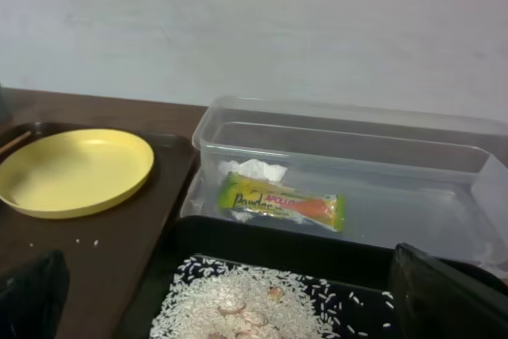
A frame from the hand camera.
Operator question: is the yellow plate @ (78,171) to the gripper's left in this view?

Yes

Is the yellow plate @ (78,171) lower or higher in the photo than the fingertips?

Higher

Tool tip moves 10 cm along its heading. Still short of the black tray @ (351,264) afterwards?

Yes

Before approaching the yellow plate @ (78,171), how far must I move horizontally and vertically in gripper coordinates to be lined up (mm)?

187 mm to the left and 121 mm down

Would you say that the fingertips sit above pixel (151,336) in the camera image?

Yes

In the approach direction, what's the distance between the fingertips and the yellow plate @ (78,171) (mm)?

301 mm

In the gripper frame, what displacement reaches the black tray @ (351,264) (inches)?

4.3 in to the right, 5.0 in down and 5.6 in forward

